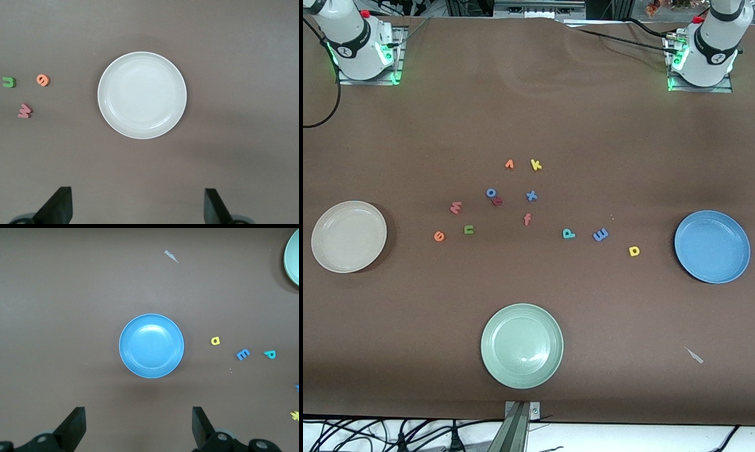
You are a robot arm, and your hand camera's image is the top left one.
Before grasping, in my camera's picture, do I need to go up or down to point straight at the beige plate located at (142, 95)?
Looks like up.
